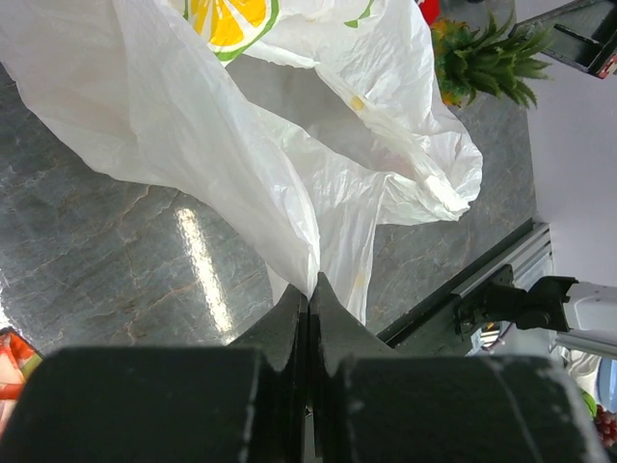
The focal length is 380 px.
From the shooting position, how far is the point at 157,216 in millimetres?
345

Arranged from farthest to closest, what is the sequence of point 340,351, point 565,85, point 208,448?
point 565,85, point 340,351, point 208,448

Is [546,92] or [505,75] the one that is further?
[546,92]

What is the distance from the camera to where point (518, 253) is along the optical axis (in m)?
0.785

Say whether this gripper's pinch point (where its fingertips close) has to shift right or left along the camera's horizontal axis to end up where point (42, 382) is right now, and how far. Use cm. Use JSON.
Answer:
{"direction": "left", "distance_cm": 2.2}

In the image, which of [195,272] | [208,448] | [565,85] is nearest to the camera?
[208,448]

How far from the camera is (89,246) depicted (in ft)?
1.026

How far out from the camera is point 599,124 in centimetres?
72.0

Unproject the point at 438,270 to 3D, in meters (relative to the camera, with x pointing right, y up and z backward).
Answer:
(0.203, -0.061, -0.616)

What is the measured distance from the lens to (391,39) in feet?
1.067

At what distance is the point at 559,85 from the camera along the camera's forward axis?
0.740 metres

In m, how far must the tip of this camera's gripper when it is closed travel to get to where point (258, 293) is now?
0.275

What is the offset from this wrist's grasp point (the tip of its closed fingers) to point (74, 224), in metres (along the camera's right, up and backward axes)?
(-0.193, 0.026, -0.156)

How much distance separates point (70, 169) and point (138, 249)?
0.084m

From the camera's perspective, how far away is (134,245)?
334 mm

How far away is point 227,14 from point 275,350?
172mm

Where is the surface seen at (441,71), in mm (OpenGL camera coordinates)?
(139, 176, -411)

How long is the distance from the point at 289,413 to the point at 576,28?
1.477 ft

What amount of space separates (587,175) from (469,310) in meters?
0.398

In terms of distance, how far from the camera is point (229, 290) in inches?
15.44

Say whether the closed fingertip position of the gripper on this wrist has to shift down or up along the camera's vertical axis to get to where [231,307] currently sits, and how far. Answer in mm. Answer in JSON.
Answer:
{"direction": "down", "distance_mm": 59}

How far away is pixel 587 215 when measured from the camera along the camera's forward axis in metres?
0.800

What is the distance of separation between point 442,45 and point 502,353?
2.023 ft

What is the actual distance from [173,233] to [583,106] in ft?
2.603

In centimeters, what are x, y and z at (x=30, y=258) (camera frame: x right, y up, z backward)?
(-21.9, -1.9, -28.8)

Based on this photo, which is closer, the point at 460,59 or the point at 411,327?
the point at 460,59

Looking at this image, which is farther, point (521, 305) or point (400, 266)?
point (521, 305)
